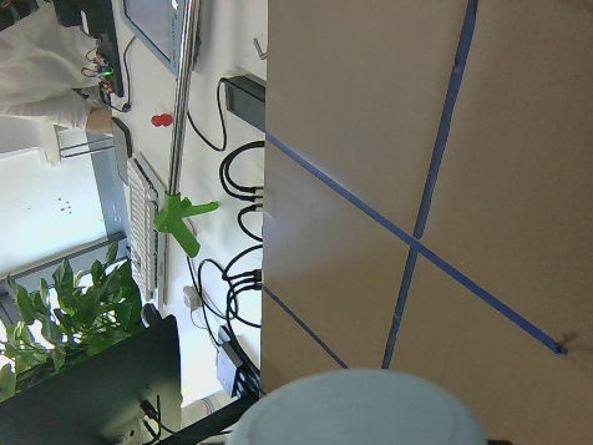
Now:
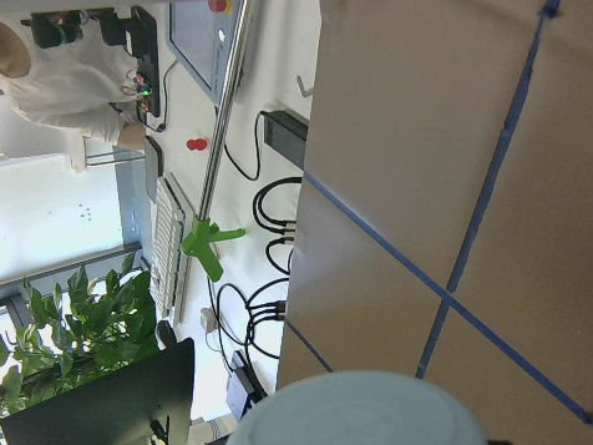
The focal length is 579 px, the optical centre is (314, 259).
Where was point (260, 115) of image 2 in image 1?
[221, 82]
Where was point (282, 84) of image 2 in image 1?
[240, 48]
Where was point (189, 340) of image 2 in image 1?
[172, 317]
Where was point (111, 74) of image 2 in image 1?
[71, 57]
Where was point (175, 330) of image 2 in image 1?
[160, 312]
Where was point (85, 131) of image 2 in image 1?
[51, 119]
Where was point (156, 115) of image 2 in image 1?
[120, 95]
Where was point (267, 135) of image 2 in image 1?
[229, 102]
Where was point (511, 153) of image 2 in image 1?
[464, 89]
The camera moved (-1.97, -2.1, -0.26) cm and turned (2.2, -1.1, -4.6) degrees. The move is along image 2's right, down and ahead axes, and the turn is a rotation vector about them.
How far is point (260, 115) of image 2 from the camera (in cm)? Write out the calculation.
Same point in image 1: (221, 82)
Lens distortion: small
Corrected for the turn = (221, 82) rotated by (-2.2, 1.1, 4.6) degrees = (247, 100)
Parallax in y = 100 - 115 = -15 px
Pixels from centre = 100 - 259 = -159 px
Depth = (focal length * move down - pixels from centre * move ahead) / parallax = (579 * (-2.1) - (-159) * (-0.26)) / (-15) = (-1215.9 - 41.34) / (-15) = -1257.24 / (-15) = 83.8 cm
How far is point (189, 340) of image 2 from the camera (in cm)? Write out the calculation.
Same point in image 1: (172, 317)
Lens distortion: small
Corrected for the turn = (172, 317) rotated by (-2.2, 1.1, 4.6) degrees = (178, 328)
Parallax in y = 328 - 340 = -12 px
Pixels from centre = 328 - 259 = 69 px
Depth = (focal length * move down - pixels from centre * move ahead) / parallax = (579 * (-2.1) - 69 * (-0.26)) / (-12) = (-1215.9 - (-17.94)) / (-12) = -1197.96 / (-12) = 99.8 cm
